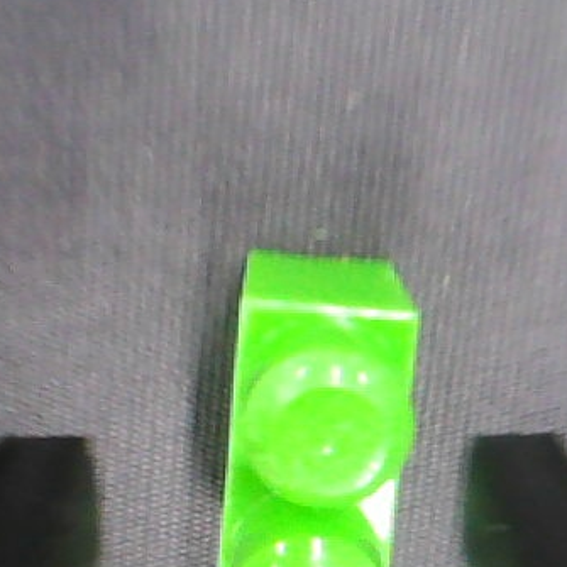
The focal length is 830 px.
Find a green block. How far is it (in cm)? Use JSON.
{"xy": [320, 429], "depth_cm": 13.4}
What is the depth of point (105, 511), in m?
0.179
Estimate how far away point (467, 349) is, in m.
0.173
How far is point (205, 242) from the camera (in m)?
0.168
